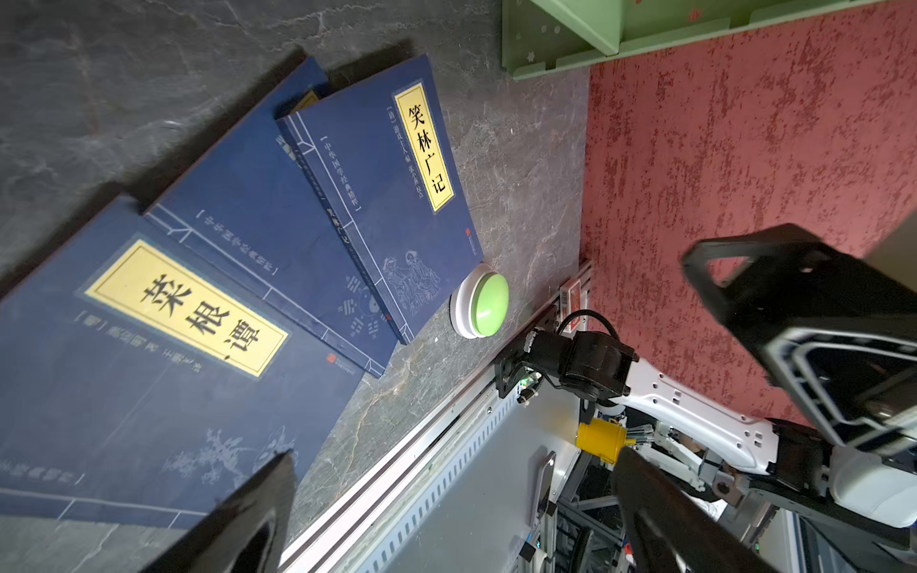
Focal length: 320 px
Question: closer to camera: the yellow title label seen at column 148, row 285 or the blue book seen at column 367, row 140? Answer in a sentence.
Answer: Measured from the camera, the closer of the yellow title label seen at column 148, row 285 and the blue book seen at column 367, row 140 is the yellow title label.

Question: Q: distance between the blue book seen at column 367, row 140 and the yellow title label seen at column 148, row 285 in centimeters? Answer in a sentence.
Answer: The straight-line distance between the blue book seen at column 367, row 140 and the yellow title label seen at column 148, row 285 is 14.8 centimeters.

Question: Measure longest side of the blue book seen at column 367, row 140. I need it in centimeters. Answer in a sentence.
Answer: At full length, the blue book seen at column 367, row 140 measures close to 18.3 centimeters.

